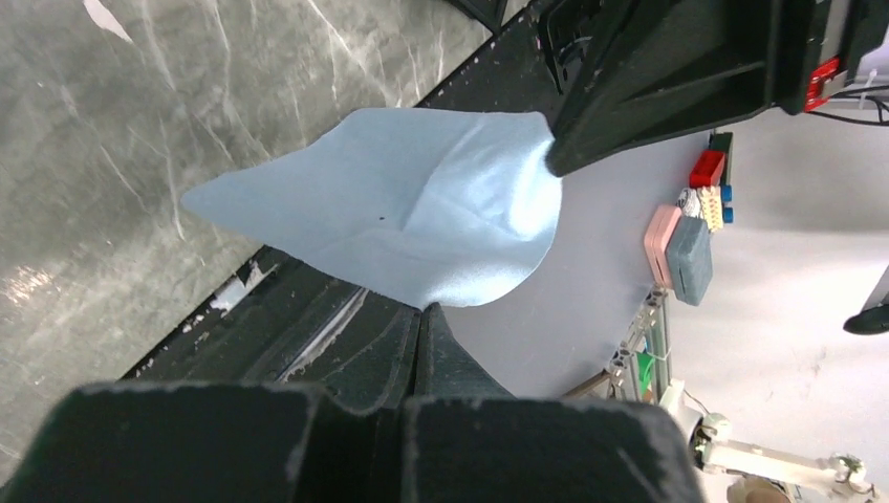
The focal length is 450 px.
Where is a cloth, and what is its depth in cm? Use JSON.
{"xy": [397, 221], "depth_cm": 18.7}
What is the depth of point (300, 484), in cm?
3.3
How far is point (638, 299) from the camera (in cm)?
69.3
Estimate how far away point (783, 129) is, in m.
0.794
